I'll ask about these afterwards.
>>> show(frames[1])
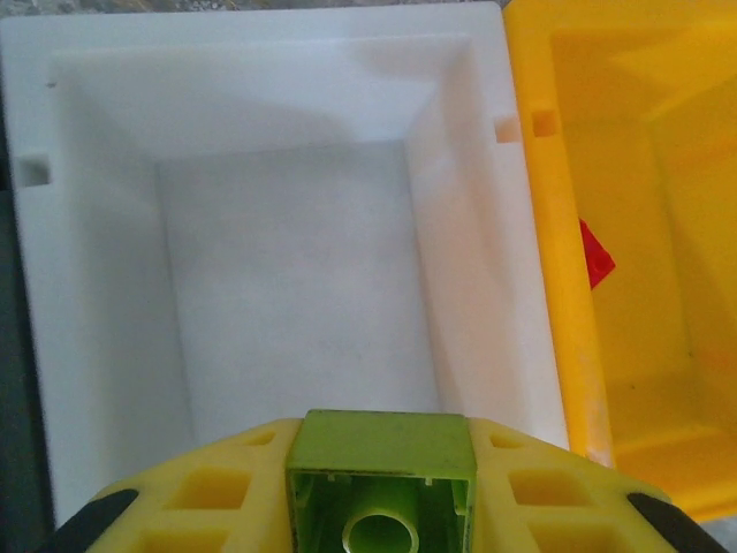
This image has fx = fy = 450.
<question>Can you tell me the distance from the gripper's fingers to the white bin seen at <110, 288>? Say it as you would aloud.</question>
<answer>eight centimetres</answer>
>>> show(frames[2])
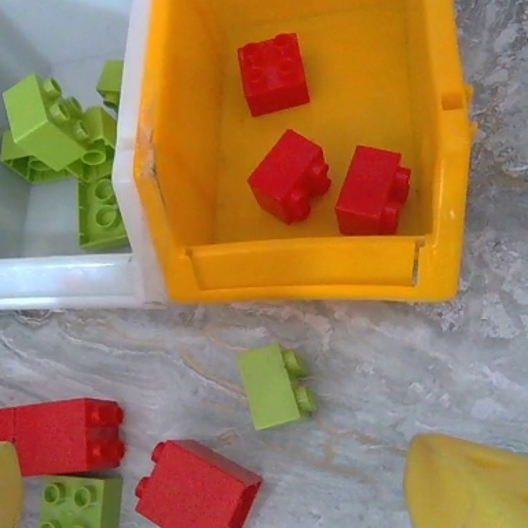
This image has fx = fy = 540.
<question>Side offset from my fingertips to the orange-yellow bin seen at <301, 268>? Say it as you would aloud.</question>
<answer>four centimetres to the right</answer>
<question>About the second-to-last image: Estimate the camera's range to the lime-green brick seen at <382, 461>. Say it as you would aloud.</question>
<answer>seven centimetres</answer>
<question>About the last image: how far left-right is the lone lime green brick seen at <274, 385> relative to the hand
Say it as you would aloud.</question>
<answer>three centimetres to the right</answer>
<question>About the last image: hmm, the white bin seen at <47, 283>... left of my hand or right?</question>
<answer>left</answer>
